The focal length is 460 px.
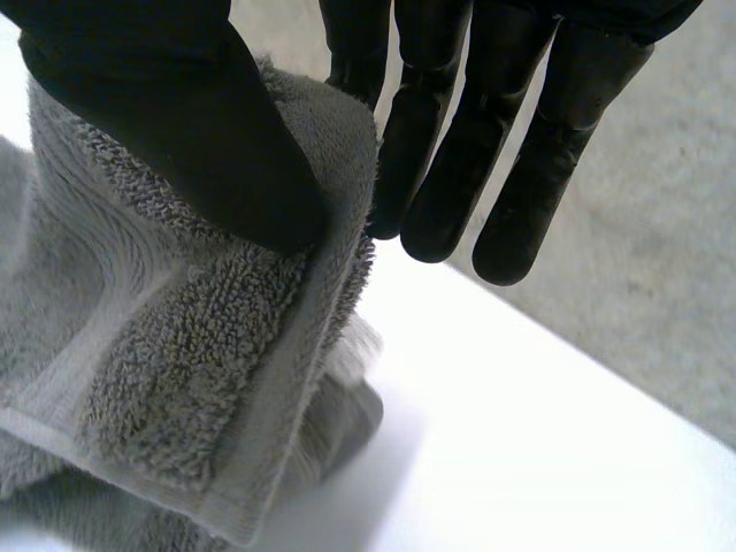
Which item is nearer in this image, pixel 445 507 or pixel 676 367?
pixel 445 507

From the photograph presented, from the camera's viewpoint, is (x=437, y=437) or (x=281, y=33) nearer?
(x=437, y=437)

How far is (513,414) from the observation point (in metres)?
0.458

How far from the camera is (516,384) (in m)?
0.496

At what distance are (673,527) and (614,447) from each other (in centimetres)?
8.1

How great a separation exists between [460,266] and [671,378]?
300 millimetres

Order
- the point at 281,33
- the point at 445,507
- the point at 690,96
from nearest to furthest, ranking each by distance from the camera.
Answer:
the point at 445,507 → the point at 690,96 → the point at 281,33

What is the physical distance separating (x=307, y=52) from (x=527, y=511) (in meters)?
0.633

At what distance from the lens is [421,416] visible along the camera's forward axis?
0.406 metres

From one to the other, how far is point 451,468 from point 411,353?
0.397 ft

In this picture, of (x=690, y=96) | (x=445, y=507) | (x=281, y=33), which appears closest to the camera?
(x=445, y=507)

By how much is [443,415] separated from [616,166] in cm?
36.3

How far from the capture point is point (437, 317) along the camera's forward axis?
531mm

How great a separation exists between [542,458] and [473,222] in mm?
310

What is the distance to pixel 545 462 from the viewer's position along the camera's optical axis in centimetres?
42.7

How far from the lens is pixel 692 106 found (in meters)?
0.490

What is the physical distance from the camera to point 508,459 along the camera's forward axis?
41.2 centimetres

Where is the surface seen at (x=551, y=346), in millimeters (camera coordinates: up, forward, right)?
(-96, 581, 241)

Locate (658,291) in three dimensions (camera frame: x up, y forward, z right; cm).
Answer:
(-2.4, 54.9, 36.0)

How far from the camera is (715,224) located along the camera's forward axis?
508 mm

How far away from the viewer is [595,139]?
0.536 m

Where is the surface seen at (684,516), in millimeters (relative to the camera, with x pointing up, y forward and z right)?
(-244, 448, 320)
